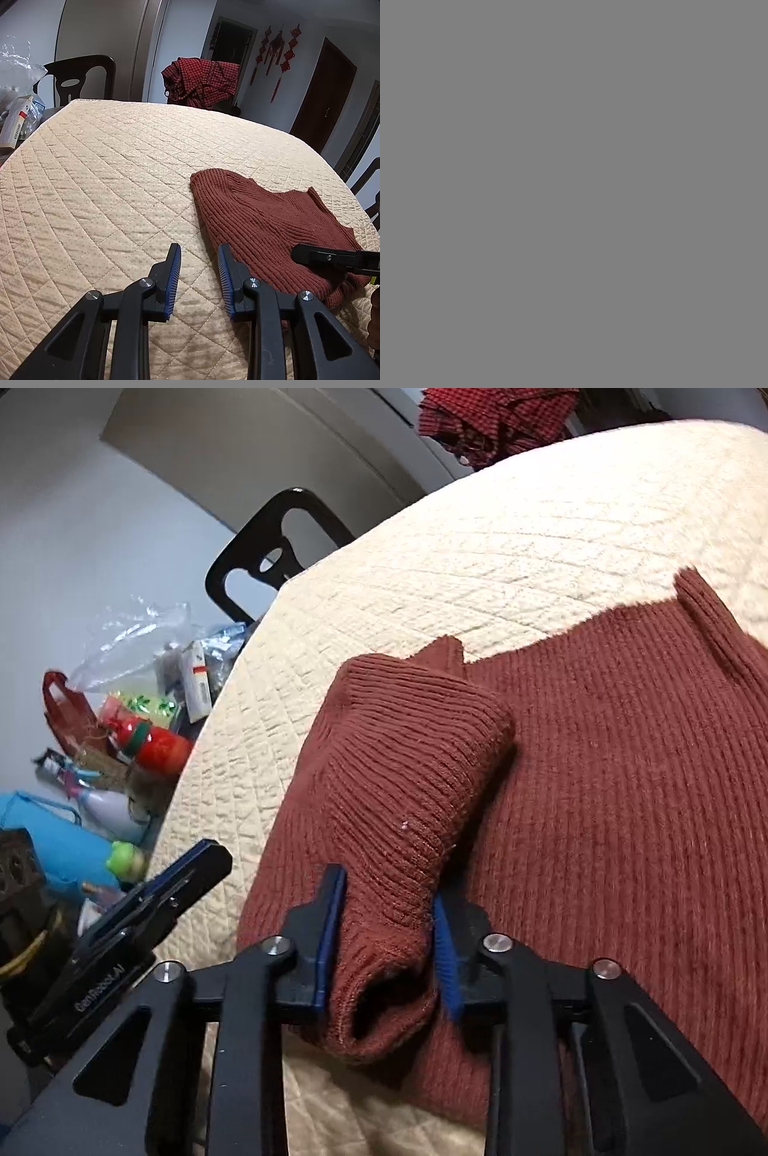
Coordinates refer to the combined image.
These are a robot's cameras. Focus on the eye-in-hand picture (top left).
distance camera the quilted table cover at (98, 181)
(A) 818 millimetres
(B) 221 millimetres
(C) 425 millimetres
(B)
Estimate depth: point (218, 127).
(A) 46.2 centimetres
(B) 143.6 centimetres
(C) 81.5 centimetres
(A)
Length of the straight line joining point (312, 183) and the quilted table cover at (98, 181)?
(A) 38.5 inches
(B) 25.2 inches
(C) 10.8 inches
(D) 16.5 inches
(D)
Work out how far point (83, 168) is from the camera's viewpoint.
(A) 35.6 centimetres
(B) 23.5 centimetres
(B)
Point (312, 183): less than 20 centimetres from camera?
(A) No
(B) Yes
(A)
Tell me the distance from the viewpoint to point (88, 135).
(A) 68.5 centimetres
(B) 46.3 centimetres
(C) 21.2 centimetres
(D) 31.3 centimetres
(D)
